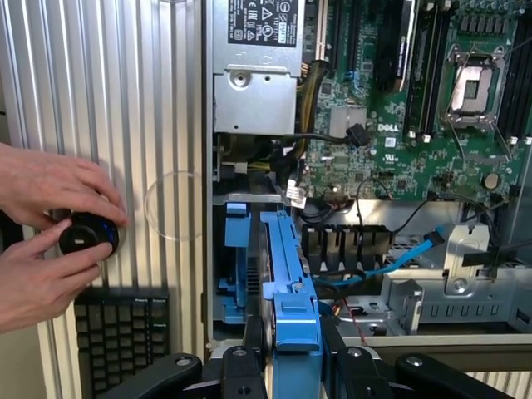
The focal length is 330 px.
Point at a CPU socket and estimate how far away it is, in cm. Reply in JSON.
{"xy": [477, 74], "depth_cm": 39.8}
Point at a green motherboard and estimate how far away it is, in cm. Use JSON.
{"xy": [471, 172], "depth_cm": 43.0}
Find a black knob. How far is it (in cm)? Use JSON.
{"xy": [89, 230], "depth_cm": 38.6}
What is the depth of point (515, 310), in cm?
38.4
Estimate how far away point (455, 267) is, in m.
0.369
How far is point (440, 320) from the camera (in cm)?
38.4
